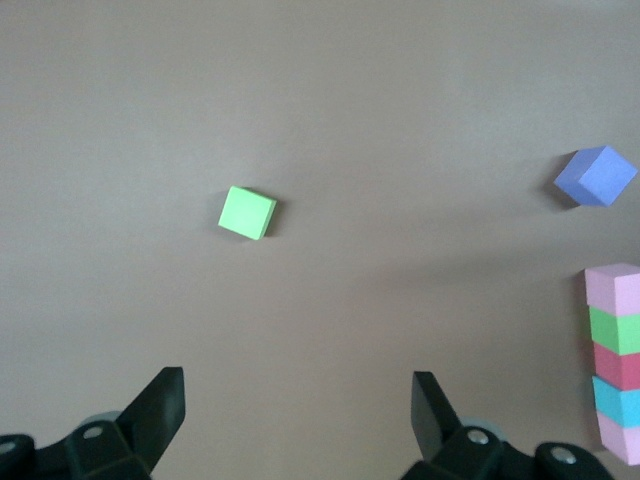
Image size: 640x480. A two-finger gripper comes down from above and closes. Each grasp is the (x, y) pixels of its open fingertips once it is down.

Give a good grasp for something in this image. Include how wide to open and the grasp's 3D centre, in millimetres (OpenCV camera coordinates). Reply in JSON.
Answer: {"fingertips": [[244, 240], [263, 186]], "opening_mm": 86, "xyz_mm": [-103, -45, 574]}

